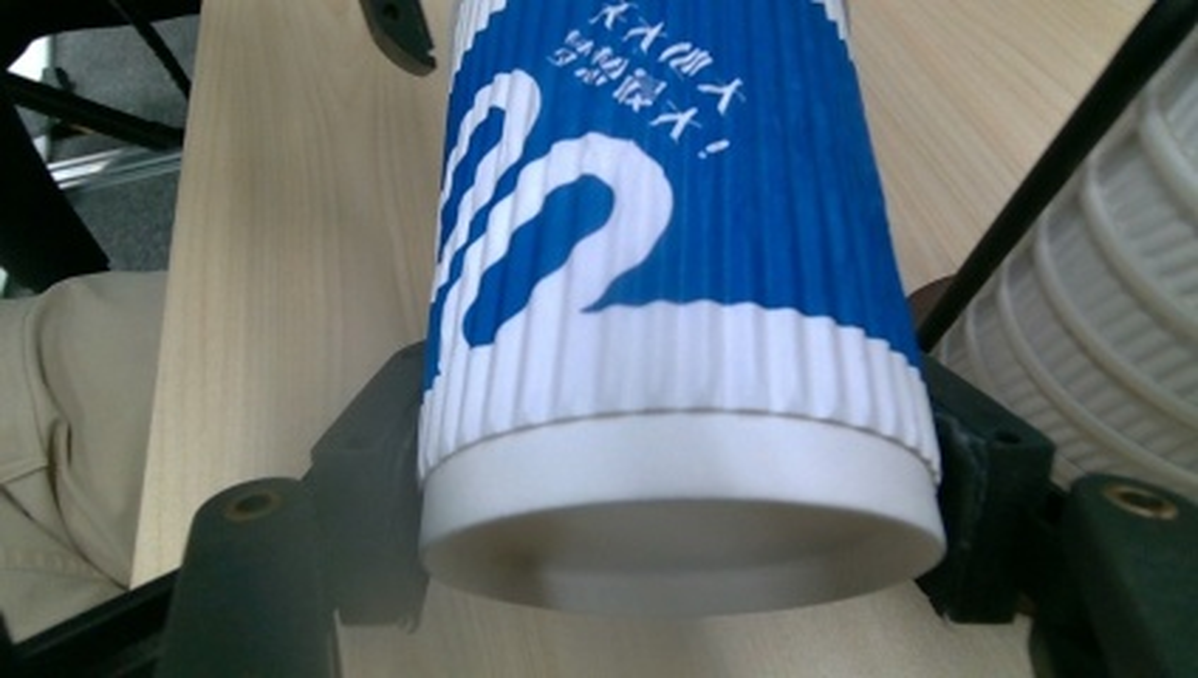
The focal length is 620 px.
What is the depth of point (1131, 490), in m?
0.065
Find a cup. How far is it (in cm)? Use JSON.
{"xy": [679, 459], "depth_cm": 5.3}
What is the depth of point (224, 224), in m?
0.235
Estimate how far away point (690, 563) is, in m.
0.083
